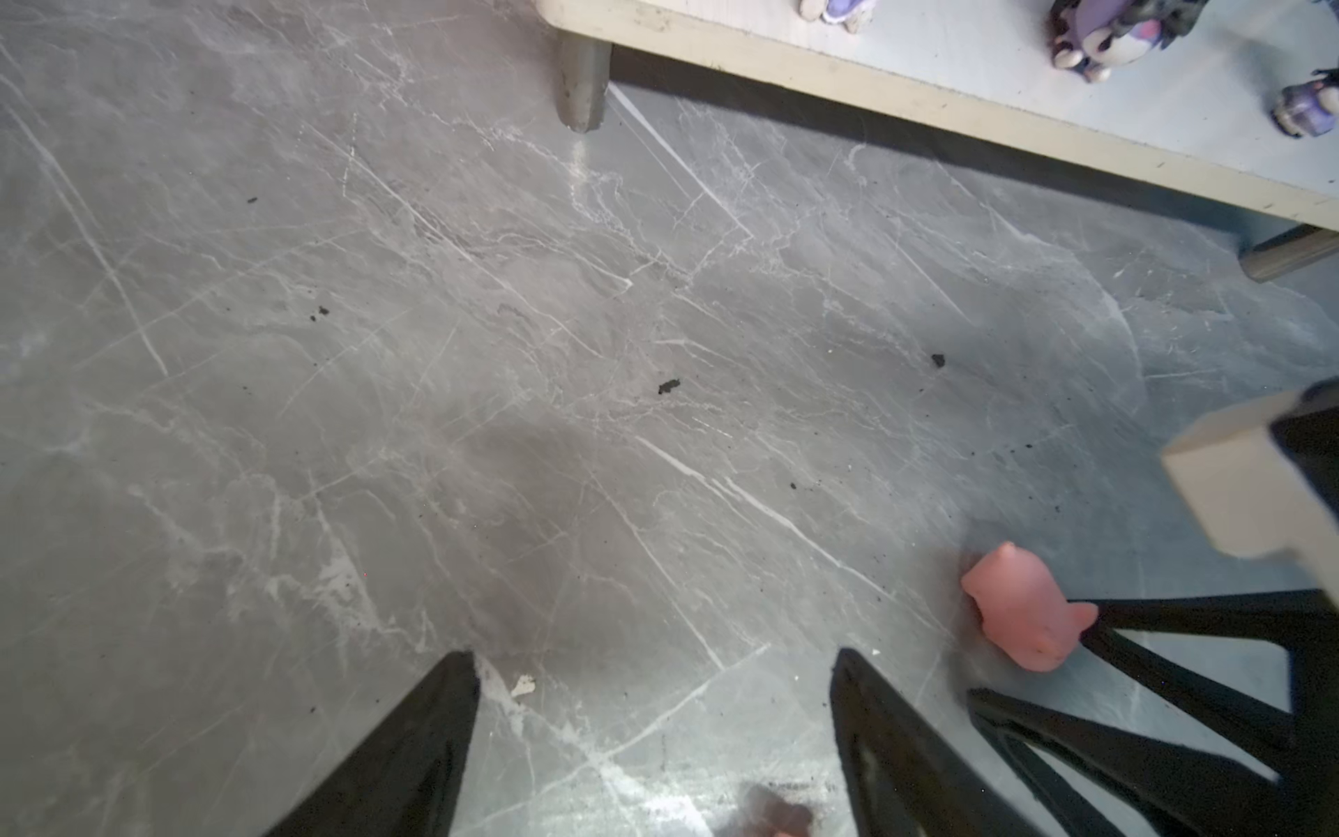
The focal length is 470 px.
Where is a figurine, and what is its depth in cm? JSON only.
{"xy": [1109, 33], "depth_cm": 19.3}
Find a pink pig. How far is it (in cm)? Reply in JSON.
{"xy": [1034, 623], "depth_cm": 18.5}
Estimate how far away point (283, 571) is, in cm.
15.3
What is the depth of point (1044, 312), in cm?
26.3
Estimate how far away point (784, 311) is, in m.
0.225
